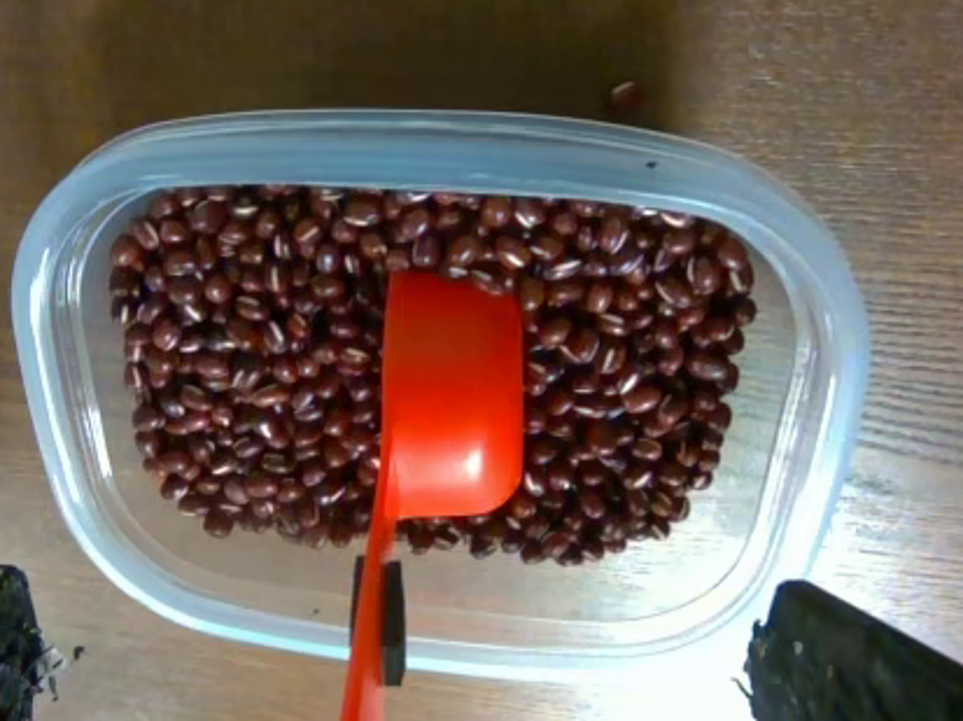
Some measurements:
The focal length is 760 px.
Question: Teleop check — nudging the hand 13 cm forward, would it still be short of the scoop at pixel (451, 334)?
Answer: no

